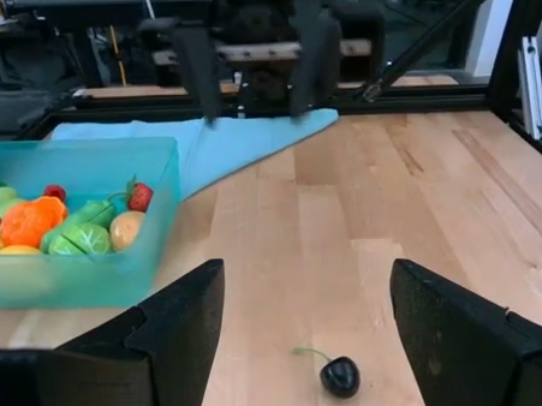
(1) How far away does the surface at [256, 401] sit from the point where this was shot? Tell me briefly.
Solution: Estimated at 25.1 cm.
(2) Next, the distance between the surface at [111, 27] and the surface at [256, 401]. Tell me briefly.
Solution: ~91.0 cm
(3) So how far away from us is the surface at [13, 34] in this picture? Answer in a sentence.
Solution: It's roughly 160.6 cm from the lens.
